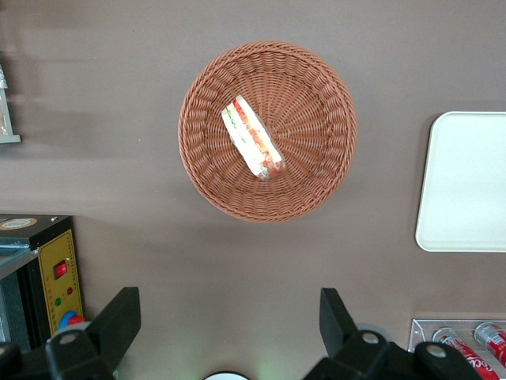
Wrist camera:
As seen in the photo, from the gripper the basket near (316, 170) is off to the right.
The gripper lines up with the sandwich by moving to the right.
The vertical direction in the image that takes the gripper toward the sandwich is up.
